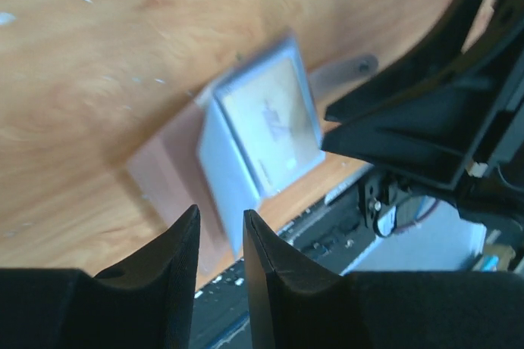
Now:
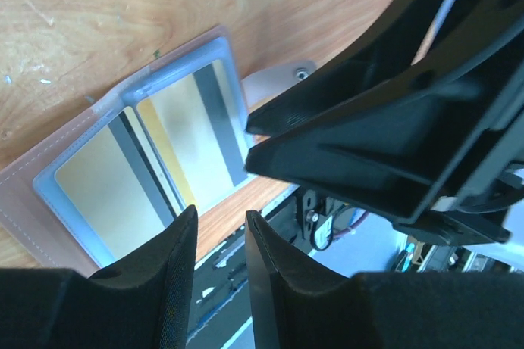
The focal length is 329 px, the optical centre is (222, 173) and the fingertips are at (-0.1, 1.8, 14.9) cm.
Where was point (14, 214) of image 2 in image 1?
[150, 180]
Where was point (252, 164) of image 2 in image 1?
[326, 145]
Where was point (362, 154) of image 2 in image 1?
[410, 135]
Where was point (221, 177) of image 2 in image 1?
[289, 162]
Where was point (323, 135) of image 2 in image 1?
[380, 120]
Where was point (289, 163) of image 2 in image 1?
[355, 143]
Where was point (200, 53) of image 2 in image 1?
[273, 53]
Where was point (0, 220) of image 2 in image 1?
[141, 184]
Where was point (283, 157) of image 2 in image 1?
[351, 139]
